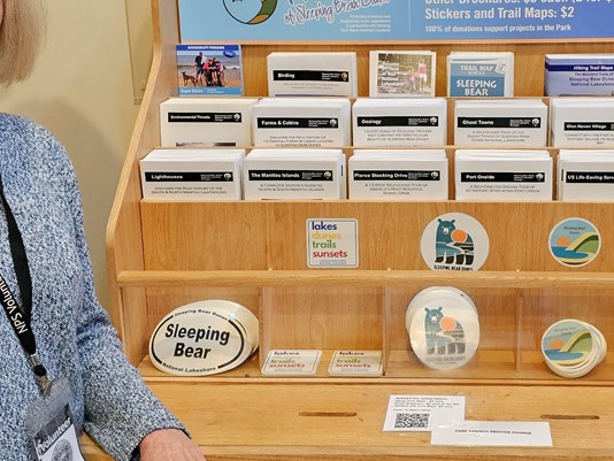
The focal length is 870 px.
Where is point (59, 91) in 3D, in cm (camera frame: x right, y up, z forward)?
(-56, 33, 212)

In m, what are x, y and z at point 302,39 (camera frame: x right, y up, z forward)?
(-0.01, 0.39, 1.77)

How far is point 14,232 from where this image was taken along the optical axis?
1.25 metres

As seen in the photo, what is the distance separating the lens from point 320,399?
4.97 ft

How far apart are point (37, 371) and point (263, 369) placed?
451 millimetres

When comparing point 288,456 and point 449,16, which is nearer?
point 288,456

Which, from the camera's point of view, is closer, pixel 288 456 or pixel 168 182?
pixel 288 456

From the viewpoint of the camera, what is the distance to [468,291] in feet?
5.12

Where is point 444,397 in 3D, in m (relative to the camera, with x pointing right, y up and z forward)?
(0.24, -0.28, 1.49)

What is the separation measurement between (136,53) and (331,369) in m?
0.91

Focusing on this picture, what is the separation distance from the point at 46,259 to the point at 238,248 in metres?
0.45

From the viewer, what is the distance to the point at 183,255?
5.54 ft

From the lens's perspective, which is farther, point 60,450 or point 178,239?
point 178,239

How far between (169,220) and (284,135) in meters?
0.26

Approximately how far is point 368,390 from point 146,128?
64cm

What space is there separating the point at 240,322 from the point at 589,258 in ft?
2.11

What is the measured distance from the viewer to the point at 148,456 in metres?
1.35

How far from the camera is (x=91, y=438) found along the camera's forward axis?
1.42 meters

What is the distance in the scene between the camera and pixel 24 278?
4.07 ft

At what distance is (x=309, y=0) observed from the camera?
176 centimetres

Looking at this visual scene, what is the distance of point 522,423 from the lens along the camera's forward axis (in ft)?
4.54
